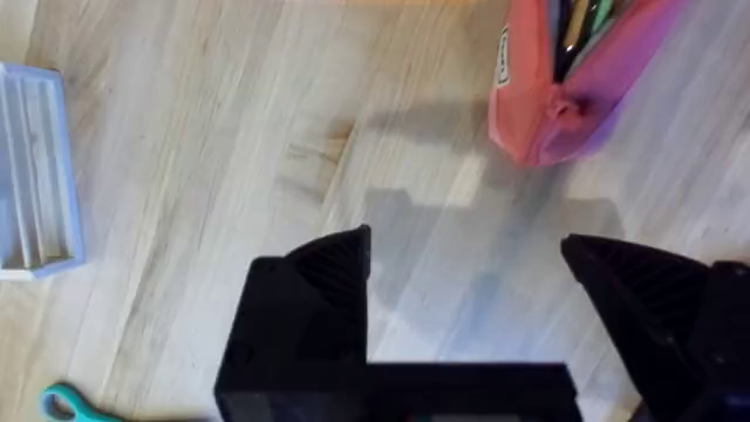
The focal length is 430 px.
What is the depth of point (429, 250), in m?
0.342
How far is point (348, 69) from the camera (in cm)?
33.8
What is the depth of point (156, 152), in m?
0.385
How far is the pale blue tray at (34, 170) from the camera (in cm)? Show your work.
Actual size ≈ 18.4 cm
Edges: (42, 68), (42, 276)
Apparent size = 276 − 68 = 208 px
Depth = focal length × actual size ÷ apparent size = 430 × 18.4 ÷ 208 = 38.0 cm
